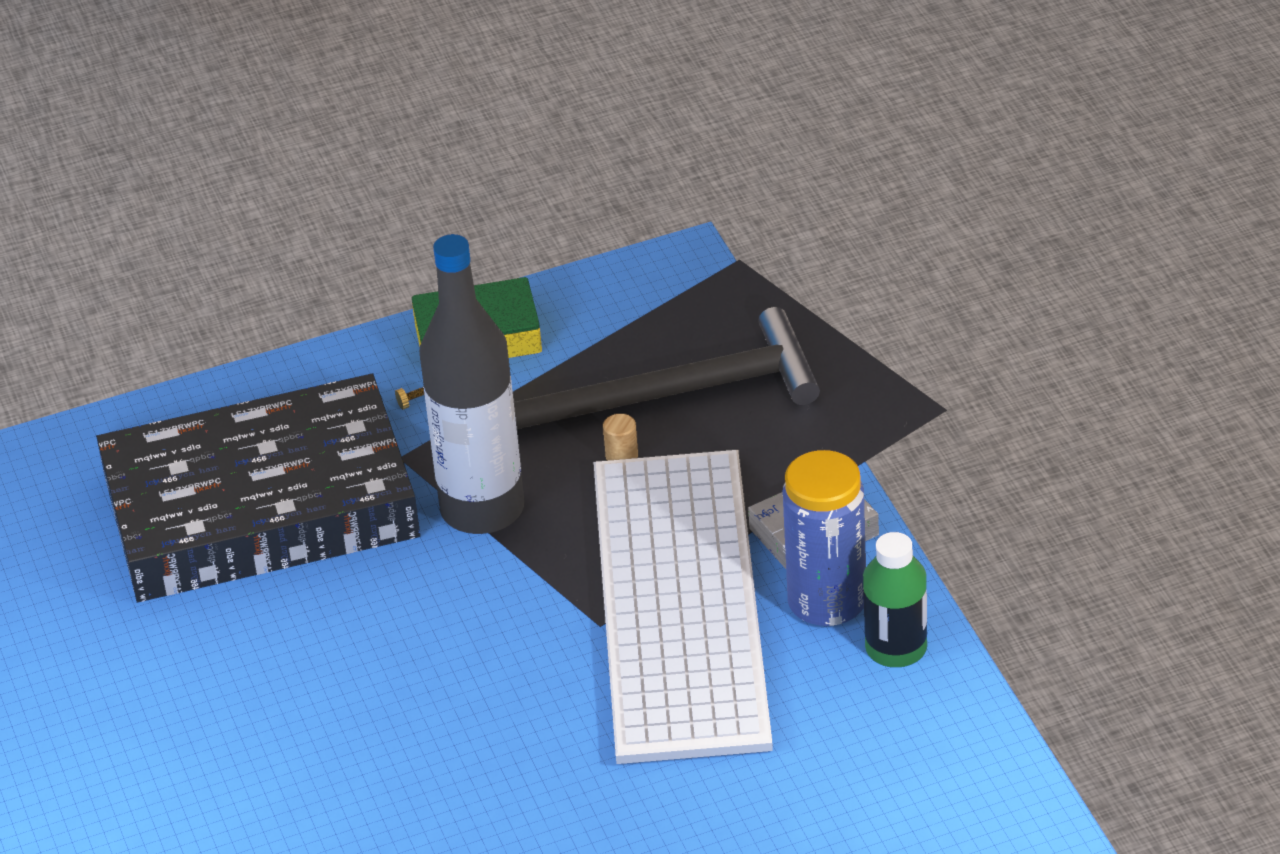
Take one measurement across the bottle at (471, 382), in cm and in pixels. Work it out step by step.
True size ≈ 7.4 cm
Edges: (424, 389), (510, 378)
Size in the image = sqrt((510 - 424)^2 + (389 - 378)^2) = 87 px
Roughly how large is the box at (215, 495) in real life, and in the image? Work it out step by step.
True size ≈ 25.6 cm
Edges: (116, 519), (400, 453)
Size in the image = sqrt((400 - 116)^2 + (519 - 453)^2) = 292 px
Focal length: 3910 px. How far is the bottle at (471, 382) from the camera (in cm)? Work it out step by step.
Distance from the camera = focal length * true size / size in the image = 3910 * 7.4 / 87 = 332.6 cm
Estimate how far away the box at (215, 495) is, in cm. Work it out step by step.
Distance from the camera = focal length * true size / size in the image = 3910 * 25.6 / 292 = 342.8 cm
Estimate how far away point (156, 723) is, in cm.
331.0
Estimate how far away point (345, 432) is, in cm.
349.0
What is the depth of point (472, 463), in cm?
339.8
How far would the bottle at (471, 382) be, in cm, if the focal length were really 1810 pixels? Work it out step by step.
Distance from the camera = focal length * true size / size in the image = 1810 * 7.4 / 87 = 154.0 cm
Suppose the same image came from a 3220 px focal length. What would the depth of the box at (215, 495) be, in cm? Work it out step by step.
Distance from the camera = focal length * true size / size in the image = 3220 * 25.6 / 292 = 282.3 cm
